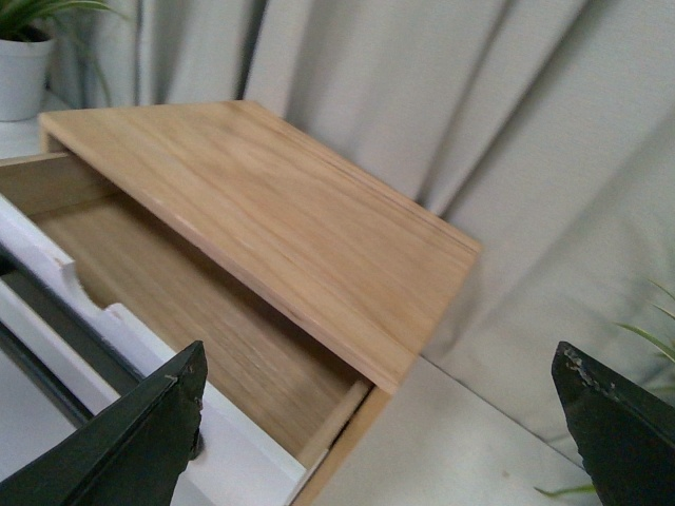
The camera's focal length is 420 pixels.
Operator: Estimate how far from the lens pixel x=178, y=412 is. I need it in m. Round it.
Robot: Approximately 0.09 m
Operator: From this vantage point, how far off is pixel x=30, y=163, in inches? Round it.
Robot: Approximately 13 in
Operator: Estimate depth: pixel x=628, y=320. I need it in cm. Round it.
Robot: Approximately 45 cm
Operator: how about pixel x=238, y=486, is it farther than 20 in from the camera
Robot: No
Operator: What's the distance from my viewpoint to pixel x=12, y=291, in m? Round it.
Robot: Approximately 0.27 m
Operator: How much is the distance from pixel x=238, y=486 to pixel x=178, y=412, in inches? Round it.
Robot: Approximately 6 in
